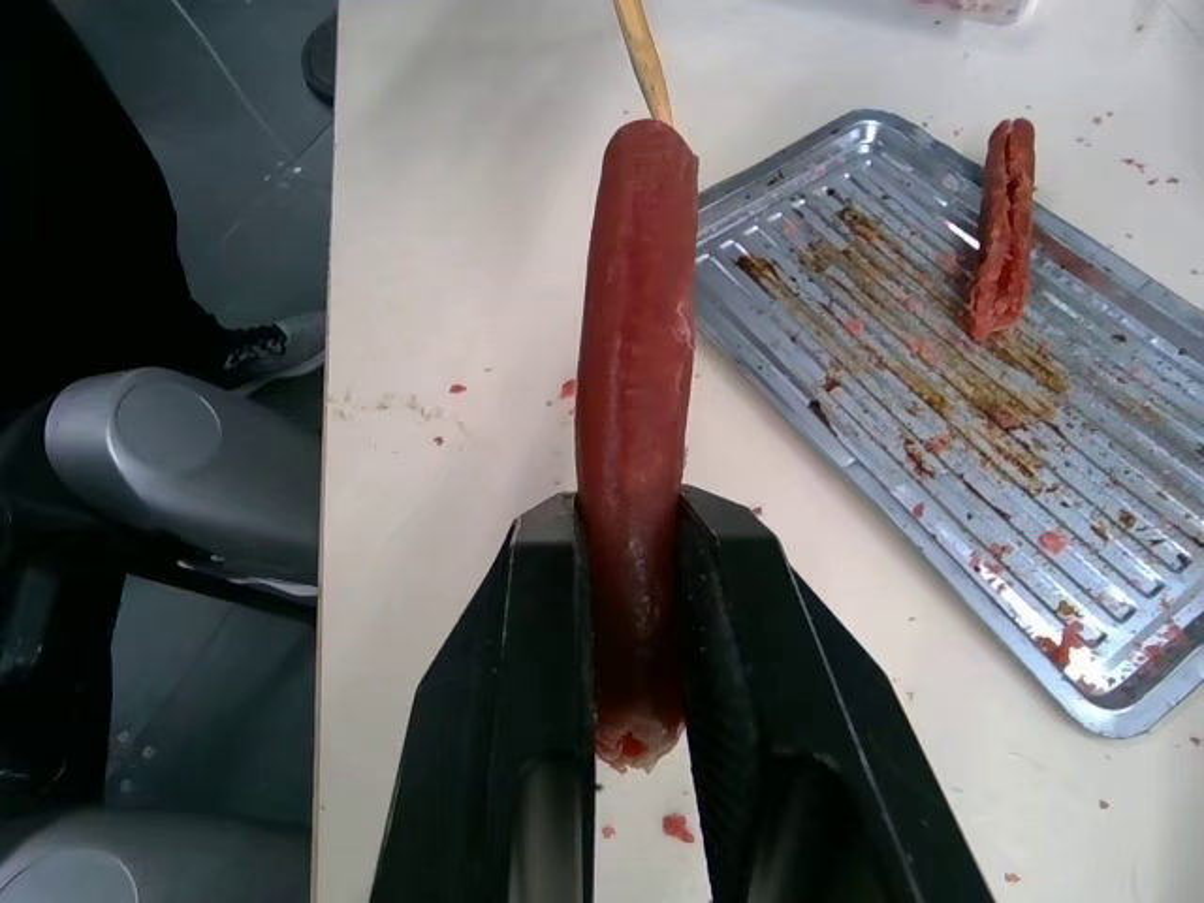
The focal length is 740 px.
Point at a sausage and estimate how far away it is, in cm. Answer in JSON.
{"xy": [636, 328], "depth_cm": 9.3}
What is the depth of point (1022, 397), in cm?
24.8
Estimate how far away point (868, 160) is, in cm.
30.1
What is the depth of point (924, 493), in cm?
23.5
